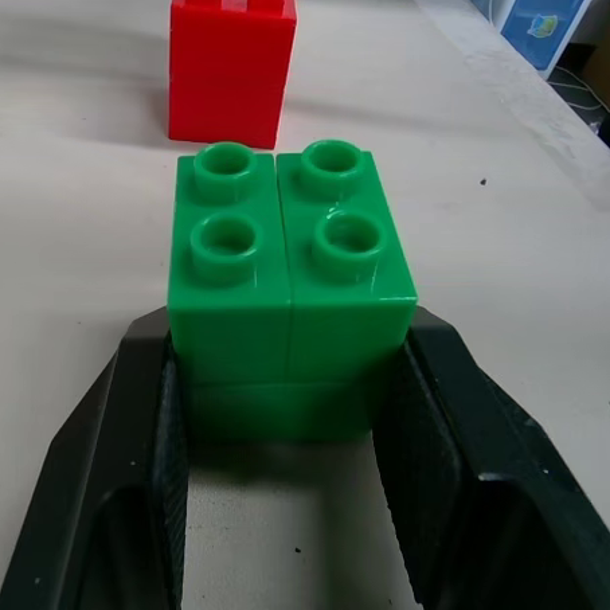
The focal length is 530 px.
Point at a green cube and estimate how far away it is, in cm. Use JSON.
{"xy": [230, 293], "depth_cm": 7.1}
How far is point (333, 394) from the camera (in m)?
0.084
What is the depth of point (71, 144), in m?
0.143
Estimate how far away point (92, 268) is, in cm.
11.0
